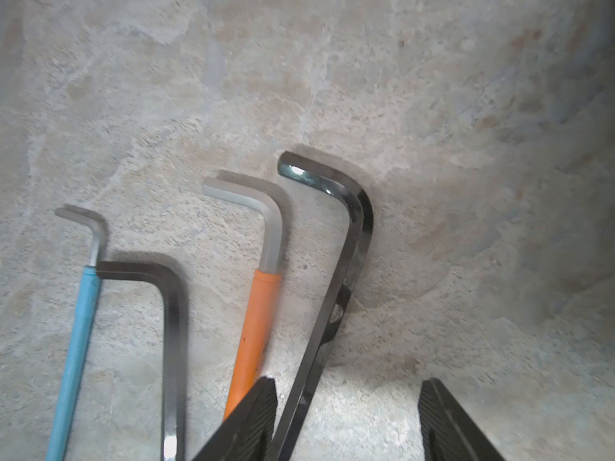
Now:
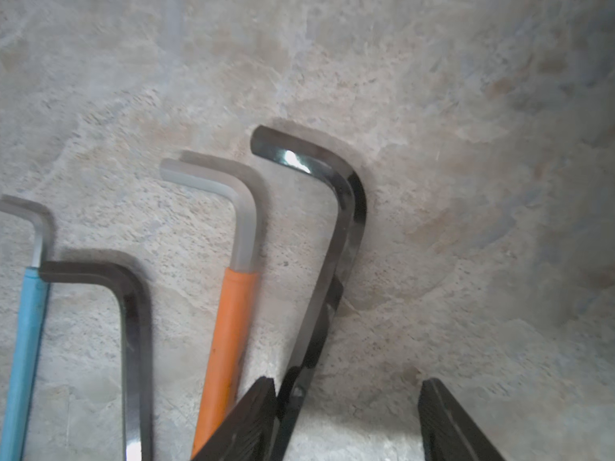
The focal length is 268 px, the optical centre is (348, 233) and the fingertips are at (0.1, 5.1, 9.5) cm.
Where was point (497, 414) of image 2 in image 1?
[485, 401]
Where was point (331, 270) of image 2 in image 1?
[342, 273]
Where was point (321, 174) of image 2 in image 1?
[336, 192]
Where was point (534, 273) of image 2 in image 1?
[516, 278]
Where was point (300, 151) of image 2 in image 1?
[318, 173]
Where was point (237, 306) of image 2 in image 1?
[264, 302]
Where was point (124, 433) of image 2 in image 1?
[162, 411]
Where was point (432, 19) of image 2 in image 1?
[431, 66]
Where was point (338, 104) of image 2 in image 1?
[352, 133]
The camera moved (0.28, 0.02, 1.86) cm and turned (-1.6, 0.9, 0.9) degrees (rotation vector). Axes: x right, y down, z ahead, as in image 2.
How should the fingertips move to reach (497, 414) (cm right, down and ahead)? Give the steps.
In image 1: (485, 401)
Lens distortion: small
Without the rotation = (485, 401) rotated by (1.6, -0.9, -0.9) degrees = (480, 387)
Disparity in y = 387 - 414 = -27 px
Pixels from centre = 387 - 233 = 154 px
Depth = (focal length * move down - pixels from centre * move ahead) / disparity = (268 * 0.02 - 154 * 1.86) / (-27) = (5.36 - 286.44) / (-27) = -281.08 / (-27) = 10.4 cm
Right of the camera ≈ 5.8 cm
Down from the camera ≈ 6.6 cm
Offset = (right, down, depth) - fingertips = (5.8, 6.6, 10.4) - (0.1, 5.1, 9.5) = (5.7, 1.5, 0.9) cm
Between the fingers? no
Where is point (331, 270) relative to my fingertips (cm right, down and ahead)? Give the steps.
In image 1: (342, 273)
Lens distortion: small
Without the rotation = (342, 273) rotated by (1.6, -0.9, -0.9) degrees = (338, 266)
Disparity in x = 338 - 331 = 7 px, too small to triangulate
Depth ≈ 9.8 cm
Right of the camera = (x - centre x) * depth / focal length = (331 - 348) * 9.8 / 268 = -0.6 cm
Down from the camera = (y - centre y) * depth / focal length = (270 - 233) * 9.8 / 268 = 1.4 cm
Offset = (right, down, depth) - fingertips = (-0.6, 1.4, 9.8) - (0.1, 5.1, 9.5) = (-0.7, -3.7, 0.3) cm
Between the fingers? no
